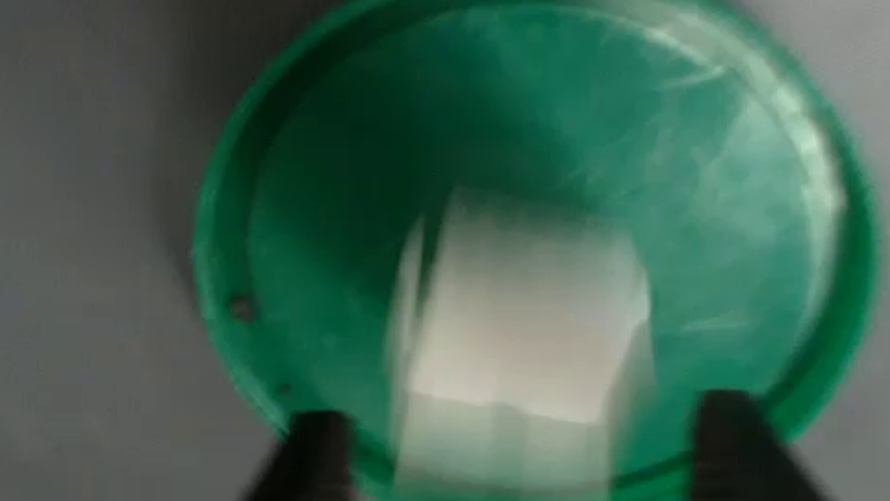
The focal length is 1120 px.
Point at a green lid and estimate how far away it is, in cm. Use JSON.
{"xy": [616, 86], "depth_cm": 13.3}
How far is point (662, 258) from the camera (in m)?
0.145
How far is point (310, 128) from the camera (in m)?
0.137
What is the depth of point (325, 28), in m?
0.128
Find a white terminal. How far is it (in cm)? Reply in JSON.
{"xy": [525, 333], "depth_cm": 13.9}
